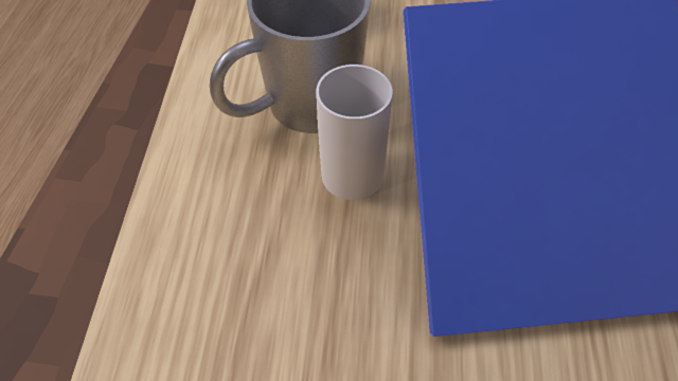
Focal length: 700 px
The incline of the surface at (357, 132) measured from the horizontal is 90 deg.
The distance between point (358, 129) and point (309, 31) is 6 inches.
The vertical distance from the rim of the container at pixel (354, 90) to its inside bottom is 3 inches.
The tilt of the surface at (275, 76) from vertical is 5 deg.
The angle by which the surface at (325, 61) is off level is 86 deg.
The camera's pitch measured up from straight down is 37 deg.
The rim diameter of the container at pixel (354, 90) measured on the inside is 2 inches.
